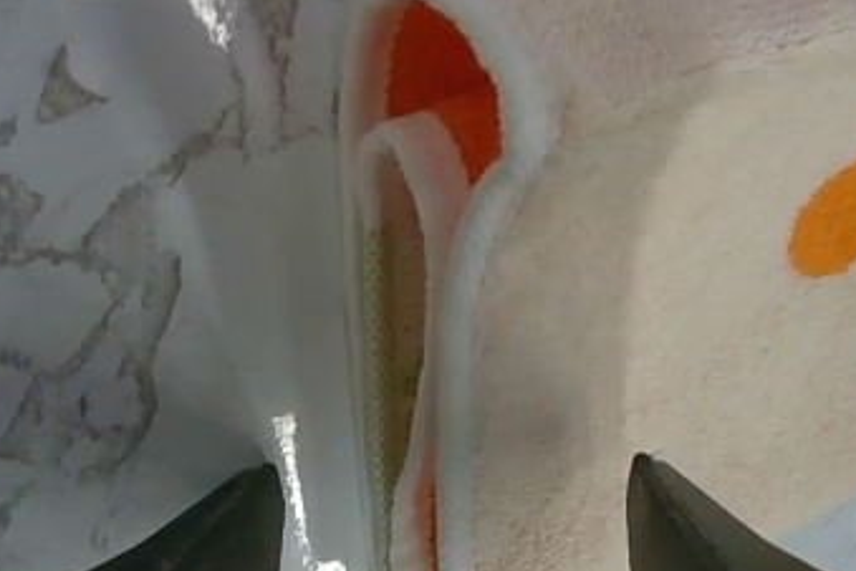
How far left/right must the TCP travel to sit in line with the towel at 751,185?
Right: 4 centimetres.
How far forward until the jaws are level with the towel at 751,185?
3 centimetres.
